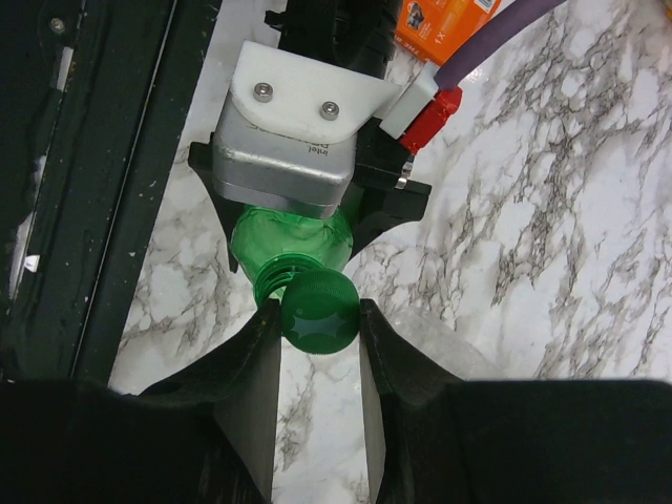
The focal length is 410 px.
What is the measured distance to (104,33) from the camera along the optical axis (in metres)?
0.35

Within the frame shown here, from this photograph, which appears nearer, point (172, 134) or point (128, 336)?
point (172, 134)

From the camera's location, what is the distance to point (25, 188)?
356 millimetres

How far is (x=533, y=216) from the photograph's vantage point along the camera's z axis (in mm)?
468

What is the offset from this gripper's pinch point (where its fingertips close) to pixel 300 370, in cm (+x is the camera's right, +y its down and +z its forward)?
(-3.5, 10.7, 30.0)

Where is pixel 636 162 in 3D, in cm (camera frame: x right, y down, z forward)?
(35.2, -10.9, 48.1)

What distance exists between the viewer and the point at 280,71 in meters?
0.12

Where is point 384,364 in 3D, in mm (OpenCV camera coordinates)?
(10, 23, 86)

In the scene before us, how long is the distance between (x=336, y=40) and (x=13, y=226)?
342 millimetres

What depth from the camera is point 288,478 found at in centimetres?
47.6

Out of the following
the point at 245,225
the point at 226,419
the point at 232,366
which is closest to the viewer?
the point at 226,419

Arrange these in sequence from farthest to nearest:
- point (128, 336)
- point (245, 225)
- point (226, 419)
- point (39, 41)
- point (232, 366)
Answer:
point (128, 336)
point (39, 41)
point (245, 225)
point (232, 366)
point (226, 419)

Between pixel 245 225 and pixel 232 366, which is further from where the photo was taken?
pixel 245 225

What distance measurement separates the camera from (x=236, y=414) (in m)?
0.07

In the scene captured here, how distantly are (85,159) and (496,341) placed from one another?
0.47 meters

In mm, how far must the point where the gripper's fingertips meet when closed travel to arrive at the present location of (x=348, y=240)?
74

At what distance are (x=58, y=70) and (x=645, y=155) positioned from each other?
0.61 m

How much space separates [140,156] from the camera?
1.246 ft

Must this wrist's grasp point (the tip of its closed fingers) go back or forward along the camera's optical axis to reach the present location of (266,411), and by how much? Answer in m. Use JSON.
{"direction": "back", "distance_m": 0.051}

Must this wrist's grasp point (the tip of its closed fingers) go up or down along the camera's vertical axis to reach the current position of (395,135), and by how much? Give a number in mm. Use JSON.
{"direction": "up", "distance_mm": 54}

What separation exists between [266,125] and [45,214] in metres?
0.35

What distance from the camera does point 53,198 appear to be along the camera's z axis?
14.41 inches

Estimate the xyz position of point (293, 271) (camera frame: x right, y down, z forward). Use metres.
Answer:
(-0.018, 0.007, 0.164)

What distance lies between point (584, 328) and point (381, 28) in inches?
18.90

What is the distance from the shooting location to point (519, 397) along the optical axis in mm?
33

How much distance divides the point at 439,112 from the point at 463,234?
14.24 inches

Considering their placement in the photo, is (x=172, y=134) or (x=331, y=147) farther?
(x=172, y=134)
